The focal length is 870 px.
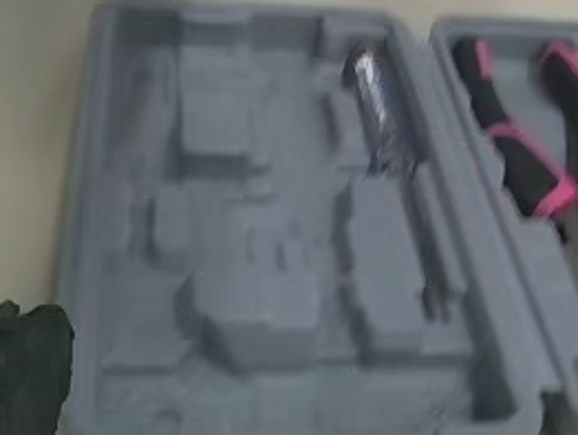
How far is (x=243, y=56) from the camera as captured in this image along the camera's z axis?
1.046ft

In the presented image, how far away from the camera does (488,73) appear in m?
0.316

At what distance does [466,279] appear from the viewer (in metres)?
0.239

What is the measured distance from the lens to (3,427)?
7.9 centimetres

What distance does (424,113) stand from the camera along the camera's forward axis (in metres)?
0.289

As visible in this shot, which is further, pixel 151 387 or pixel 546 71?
pixel 546 71

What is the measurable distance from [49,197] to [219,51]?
9.1 cm

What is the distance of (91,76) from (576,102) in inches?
6.71

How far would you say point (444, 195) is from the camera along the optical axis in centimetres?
26.2

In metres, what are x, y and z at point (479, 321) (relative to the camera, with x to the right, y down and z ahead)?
(0.050, 0.028, 0.228)

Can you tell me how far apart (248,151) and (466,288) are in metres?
0.081

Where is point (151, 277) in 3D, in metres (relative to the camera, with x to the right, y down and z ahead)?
(-0.036, 0.016, 0.229)

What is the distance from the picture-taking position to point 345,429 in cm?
20.4

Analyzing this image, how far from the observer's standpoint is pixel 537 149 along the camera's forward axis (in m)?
0.286

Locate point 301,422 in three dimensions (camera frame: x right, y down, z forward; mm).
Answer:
(3, 49, 206)

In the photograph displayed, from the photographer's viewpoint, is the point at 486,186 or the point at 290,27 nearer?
the point at 486,186

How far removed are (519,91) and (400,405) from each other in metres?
0.156

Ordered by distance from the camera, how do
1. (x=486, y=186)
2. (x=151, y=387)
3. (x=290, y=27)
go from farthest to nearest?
1. (x=290, y=27)
2. (x=486, y=186)
3. (x=151, y=387)

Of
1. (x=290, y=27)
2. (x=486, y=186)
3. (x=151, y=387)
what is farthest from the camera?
(x=290, y=27)

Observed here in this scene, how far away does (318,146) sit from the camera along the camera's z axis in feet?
0.927

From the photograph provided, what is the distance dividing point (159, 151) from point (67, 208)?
3.8 cm

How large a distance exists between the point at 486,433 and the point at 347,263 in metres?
0.064
